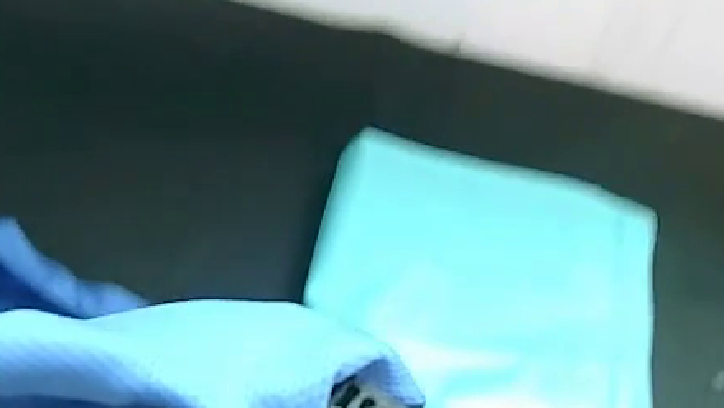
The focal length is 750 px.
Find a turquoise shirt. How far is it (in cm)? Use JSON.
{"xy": [494, 301], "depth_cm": 36.6}
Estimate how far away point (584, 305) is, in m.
0.376
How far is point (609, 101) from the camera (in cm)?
48.4
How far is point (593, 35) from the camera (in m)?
0.474
